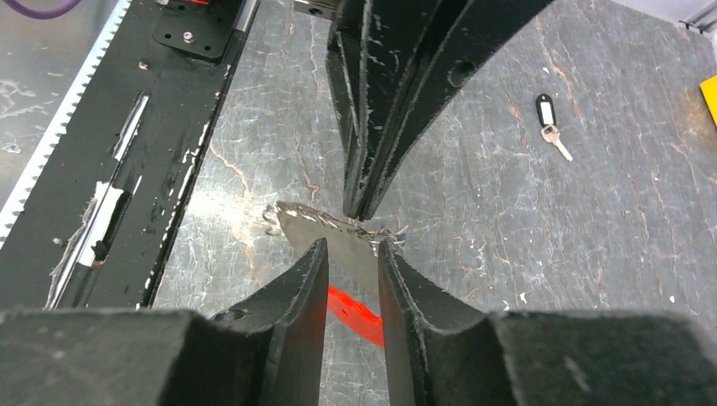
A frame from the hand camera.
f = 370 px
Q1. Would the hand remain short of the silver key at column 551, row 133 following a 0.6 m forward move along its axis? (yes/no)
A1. no

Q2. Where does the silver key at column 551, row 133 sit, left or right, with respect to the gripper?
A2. right

